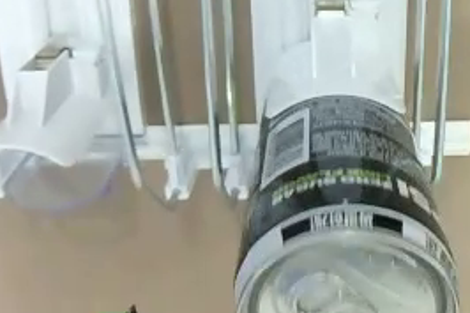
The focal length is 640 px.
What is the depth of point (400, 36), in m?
0.267
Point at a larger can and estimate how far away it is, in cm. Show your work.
Position in the image: (347, 289)
Endpoints: (242, 246), (447, 246)
Size in the image = 447 - 242 = 205 px
True size ≈ 4.9 cm
Depth = focal length × true size / size in the image = 640 × 4.9 / 205 = 15.3 cm
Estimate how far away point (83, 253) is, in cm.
32.2
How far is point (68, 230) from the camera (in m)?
0.317
